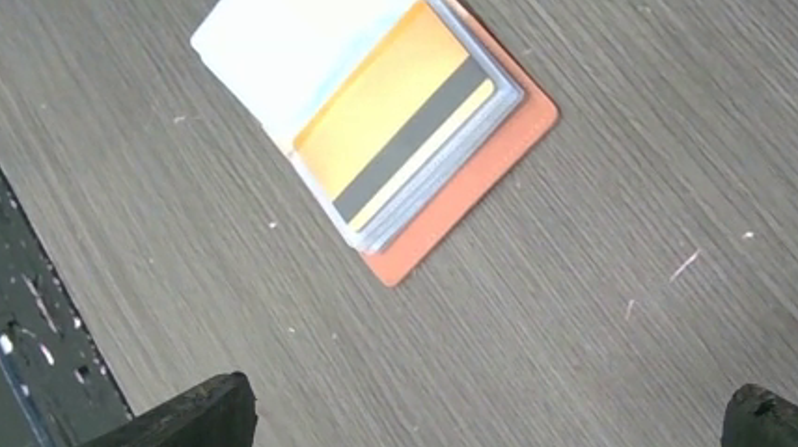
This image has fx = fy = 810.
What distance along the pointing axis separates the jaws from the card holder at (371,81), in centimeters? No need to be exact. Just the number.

20

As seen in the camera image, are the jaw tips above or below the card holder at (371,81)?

below

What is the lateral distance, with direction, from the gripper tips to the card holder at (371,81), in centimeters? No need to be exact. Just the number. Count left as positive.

+5

